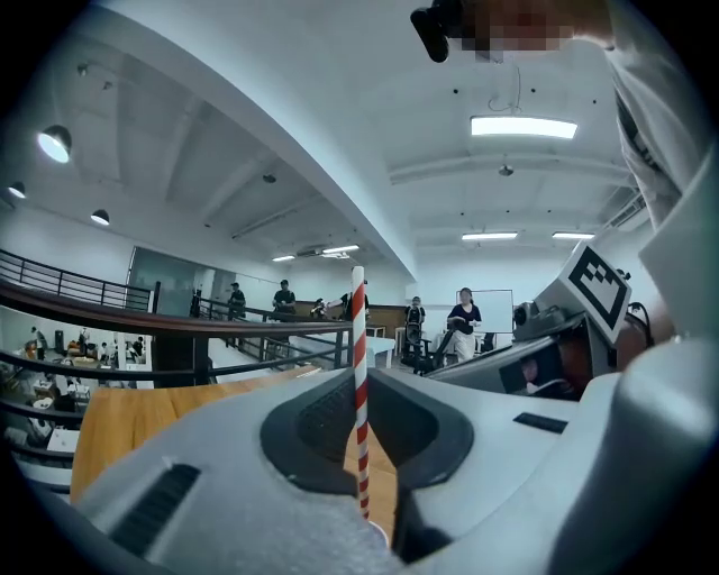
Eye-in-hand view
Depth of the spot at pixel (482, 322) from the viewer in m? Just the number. 3.25
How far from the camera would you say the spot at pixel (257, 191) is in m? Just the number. 3.37
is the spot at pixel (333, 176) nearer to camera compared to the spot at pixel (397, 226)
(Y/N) Y
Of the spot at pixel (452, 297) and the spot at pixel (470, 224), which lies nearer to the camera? spot at pixel (470, 224)
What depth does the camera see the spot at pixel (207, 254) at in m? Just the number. 4.62
